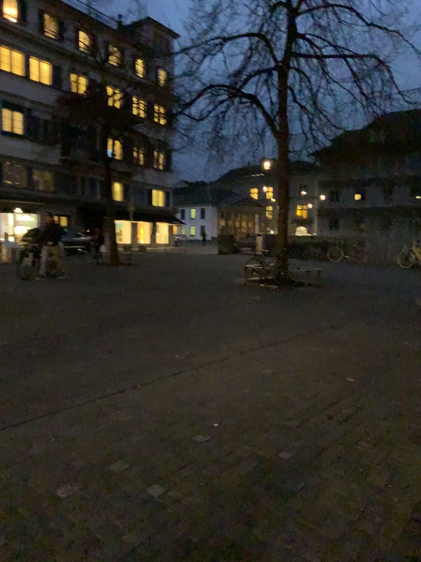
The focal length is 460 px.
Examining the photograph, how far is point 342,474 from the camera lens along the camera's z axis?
2.59 m

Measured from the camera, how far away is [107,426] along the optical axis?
3.11 meters

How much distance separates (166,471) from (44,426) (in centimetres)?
102

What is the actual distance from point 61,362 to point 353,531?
3.25 meters

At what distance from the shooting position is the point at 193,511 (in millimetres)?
2191

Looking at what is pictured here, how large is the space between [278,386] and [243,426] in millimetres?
966

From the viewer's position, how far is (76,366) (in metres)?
4.43

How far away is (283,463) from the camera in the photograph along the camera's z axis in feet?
8.84

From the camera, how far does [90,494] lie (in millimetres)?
2305

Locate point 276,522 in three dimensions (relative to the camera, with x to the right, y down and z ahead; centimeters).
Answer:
(31, 114, 213)

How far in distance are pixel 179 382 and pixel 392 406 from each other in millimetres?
1771

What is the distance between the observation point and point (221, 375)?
4367 mm

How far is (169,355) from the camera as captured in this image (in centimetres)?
500

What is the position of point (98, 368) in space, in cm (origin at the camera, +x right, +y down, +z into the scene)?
(-105, 89, 440)

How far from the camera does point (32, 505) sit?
86.7 inches

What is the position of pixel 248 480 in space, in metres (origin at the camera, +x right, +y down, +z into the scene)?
(0.20, 1.10, 2.48)
